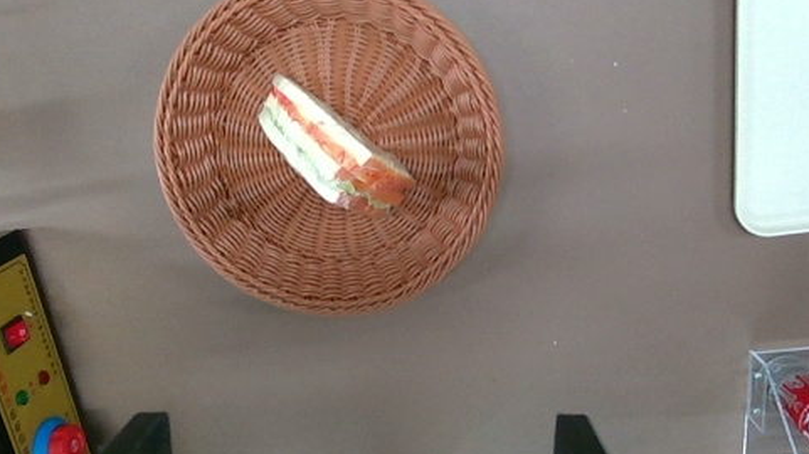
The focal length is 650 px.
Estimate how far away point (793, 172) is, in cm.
60.1
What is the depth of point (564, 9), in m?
0.567
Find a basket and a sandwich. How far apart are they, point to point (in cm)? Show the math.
Basket: at (211, 207), depth ≈ 58.6 cm
Sandwich: at (333, 145), depth ≈ 49.1 cm
Gap across the image ≈ 13.1 cm
Depth gap = 58.6 − 49.1 = 9.5 cm
Total distance = √(gap across the image² + depth gap²) = √(13.1² + 9.5²) = 16.2 cm
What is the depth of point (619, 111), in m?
0.591
